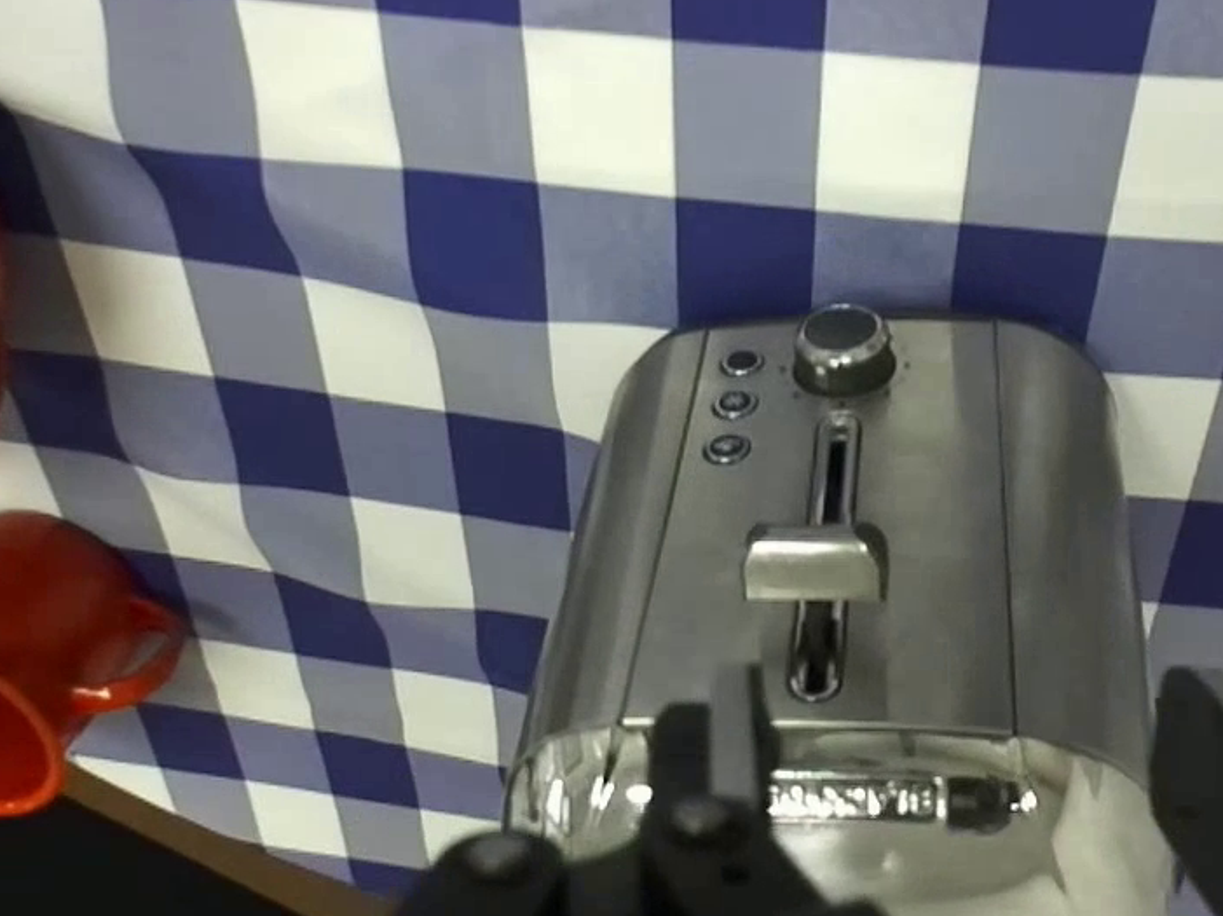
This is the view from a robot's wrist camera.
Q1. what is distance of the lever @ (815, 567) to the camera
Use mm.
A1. 257

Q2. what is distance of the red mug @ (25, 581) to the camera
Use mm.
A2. 460

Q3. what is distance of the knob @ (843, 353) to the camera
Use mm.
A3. 317

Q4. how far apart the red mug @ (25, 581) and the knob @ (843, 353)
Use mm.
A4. 320

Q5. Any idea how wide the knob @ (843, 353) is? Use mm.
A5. 25

